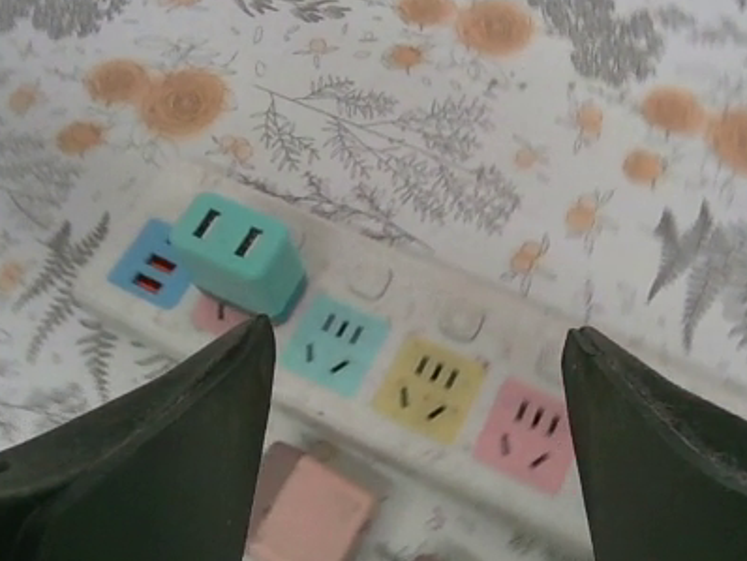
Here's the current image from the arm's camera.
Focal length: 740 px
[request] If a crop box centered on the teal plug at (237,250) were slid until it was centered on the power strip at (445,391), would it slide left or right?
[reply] right
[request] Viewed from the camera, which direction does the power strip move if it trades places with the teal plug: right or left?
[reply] left
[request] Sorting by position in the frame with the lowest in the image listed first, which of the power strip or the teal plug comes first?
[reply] the power strip
